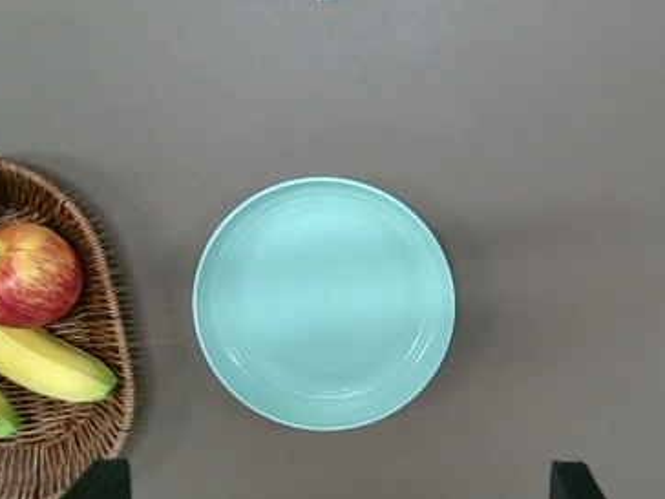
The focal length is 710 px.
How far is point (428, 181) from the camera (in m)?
0.543
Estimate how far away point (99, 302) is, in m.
0.536
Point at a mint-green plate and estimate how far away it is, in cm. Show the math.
Position in the image: (324, 300)
Edges: (192, 304), (455, 304)
Apparent size = 455 − 192 = 263 px
Actual size ≈ 19.8 cm
Depth = focal length × actual size ÷ apparent size = 710 × 19.8 ÷ 263 = 53.5 cm
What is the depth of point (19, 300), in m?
0.477
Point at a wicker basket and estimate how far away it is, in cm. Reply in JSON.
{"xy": [73, 441], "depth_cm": 56.1}
